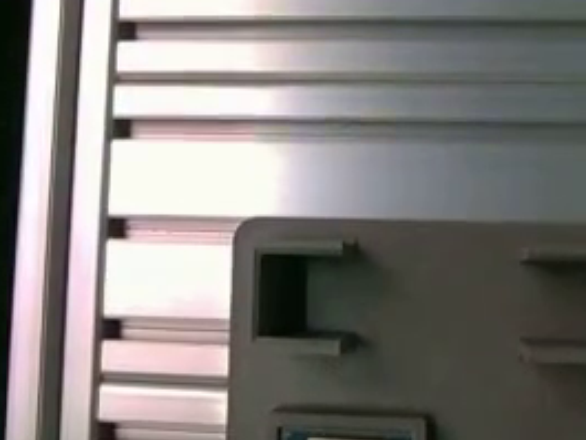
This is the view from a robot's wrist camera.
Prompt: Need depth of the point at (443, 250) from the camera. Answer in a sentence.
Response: It's about 12.7 inches away.

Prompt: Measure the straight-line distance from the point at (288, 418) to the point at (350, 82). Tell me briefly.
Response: Estimated: 5.1 inches.

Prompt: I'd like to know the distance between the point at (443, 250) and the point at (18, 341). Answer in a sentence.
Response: I get 6.7 inches.

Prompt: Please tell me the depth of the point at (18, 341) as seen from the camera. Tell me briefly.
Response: Estimated at 14.0 inches.

